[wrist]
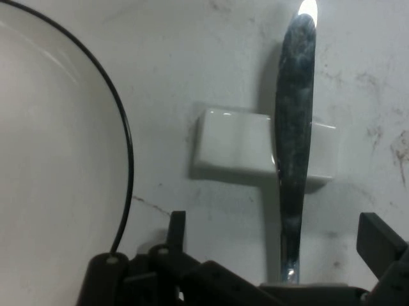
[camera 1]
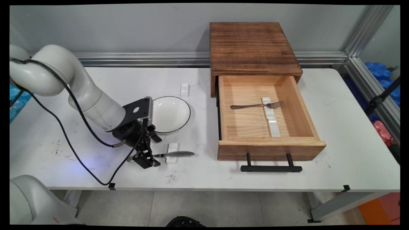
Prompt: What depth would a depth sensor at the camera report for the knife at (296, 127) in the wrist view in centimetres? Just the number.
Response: 18.9

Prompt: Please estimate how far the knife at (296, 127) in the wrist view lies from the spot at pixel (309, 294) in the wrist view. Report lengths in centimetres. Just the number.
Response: 10.2

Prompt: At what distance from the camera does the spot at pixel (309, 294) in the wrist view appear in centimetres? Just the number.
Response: 10.2

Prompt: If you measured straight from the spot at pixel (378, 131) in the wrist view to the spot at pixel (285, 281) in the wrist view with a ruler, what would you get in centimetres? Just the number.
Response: 9.6

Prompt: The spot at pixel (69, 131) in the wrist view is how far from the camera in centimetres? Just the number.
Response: 20.1

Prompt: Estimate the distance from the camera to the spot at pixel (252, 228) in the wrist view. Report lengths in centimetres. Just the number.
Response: 20.2

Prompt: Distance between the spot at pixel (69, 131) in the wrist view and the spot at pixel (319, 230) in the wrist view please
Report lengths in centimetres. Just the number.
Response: 14.0

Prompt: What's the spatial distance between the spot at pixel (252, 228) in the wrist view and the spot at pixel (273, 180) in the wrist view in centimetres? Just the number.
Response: 2.8

